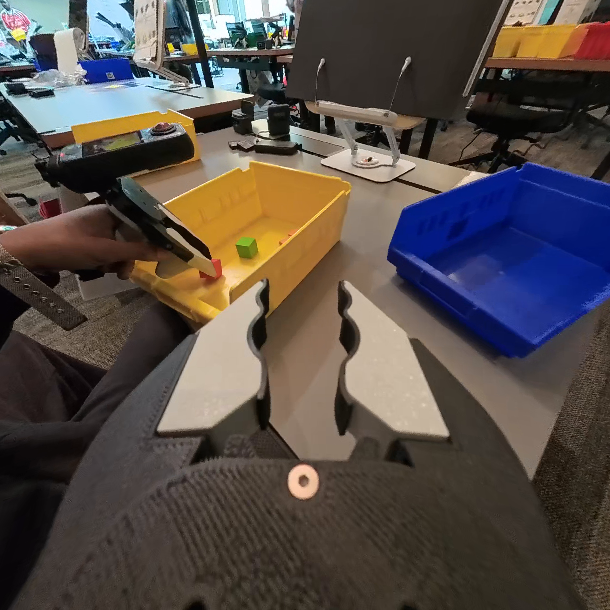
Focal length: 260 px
[INFO] range offset pixel (x=455, y=298) behind pixel (x=309, y=555): 10 inches
[INFO] range offset pixel (x=303, y=110) behind pixel (x=373, y=230): 75 inches
[INFO] range offset pixel (x=470, y=284) behind pixel (x=166, y=602): 13 inches
